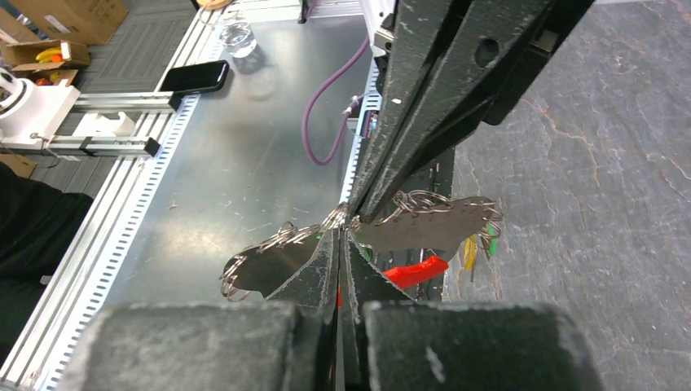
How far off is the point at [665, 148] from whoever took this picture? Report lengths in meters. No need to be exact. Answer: 0.45 m
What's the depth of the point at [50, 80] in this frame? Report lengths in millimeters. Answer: 2245 mm
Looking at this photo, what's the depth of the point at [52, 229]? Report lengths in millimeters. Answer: 780 mm
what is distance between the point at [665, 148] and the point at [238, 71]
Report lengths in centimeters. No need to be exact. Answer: 71 cm
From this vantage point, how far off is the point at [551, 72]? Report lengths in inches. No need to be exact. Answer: 21 in
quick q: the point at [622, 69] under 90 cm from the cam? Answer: yes
